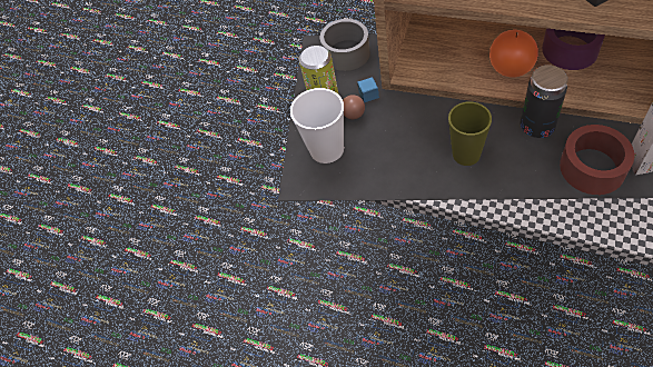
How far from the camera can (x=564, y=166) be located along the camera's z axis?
0.868 metres

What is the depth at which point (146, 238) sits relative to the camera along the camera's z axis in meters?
1.781

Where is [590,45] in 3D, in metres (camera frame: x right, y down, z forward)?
(0.460, -0.242, 0.944)

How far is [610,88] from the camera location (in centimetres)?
94.6

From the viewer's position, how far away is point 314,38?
1.140 meters

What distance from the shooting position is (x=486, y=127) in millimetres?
841

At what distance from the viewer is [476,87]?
3.248 ft

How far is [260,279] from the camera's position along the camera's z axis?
1.647 m

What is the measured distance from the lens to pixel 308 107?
36.87 inches

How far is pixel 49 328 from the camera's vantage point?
5.468 feet
